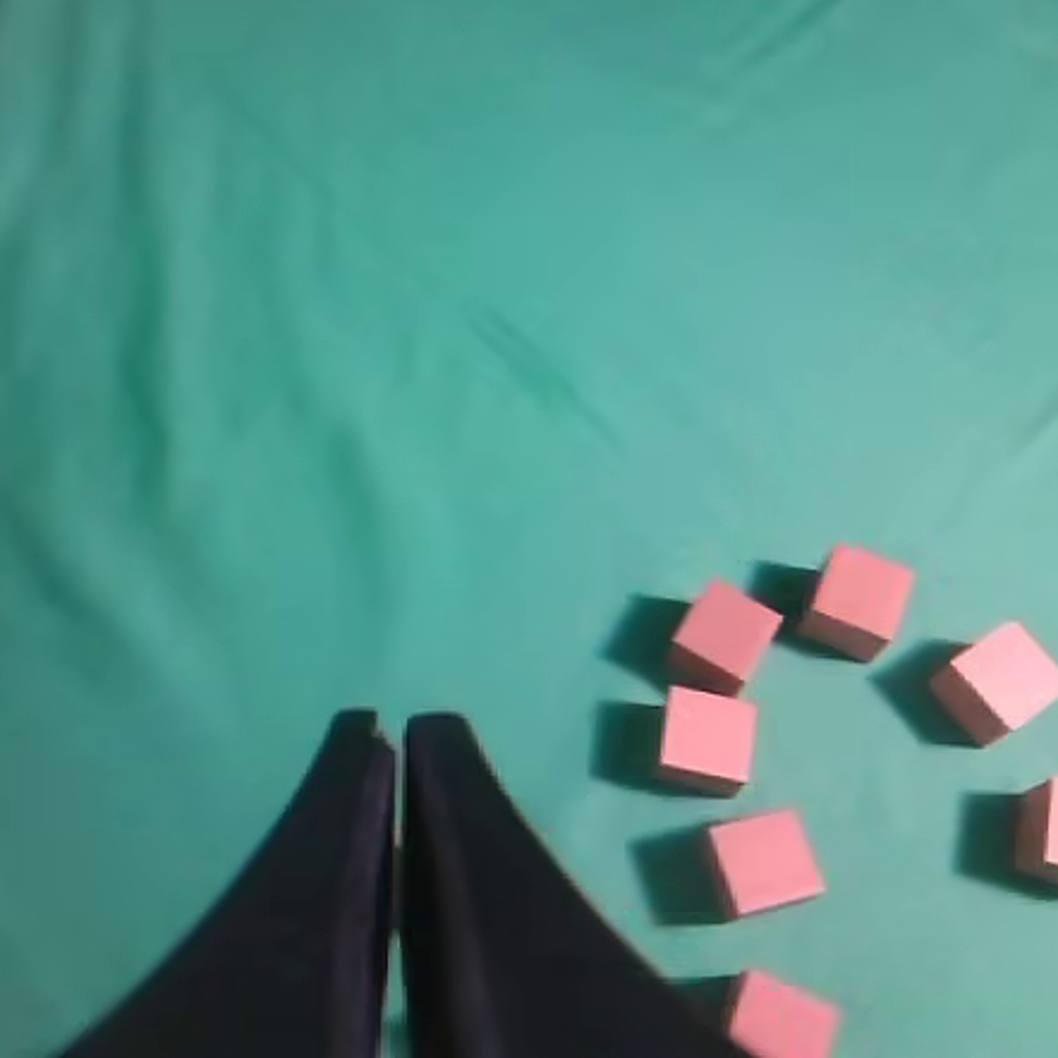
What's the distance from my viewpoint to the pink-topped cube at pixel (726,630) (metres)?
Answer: Estimated at 0.446 metres.
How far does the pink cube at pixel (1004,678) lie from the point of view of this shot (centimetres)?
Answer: It's about 43.0 centimetres away.
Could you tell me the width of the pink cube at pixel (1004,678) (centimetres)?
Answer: Roughly 4.0 centimetres.
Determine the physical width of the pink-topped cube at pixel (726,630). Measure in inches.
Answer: It measures about 1.1 inches.
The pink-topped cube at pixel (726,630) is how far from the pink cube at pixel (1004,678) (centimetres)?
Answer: It comes to 9.8 centimetres.
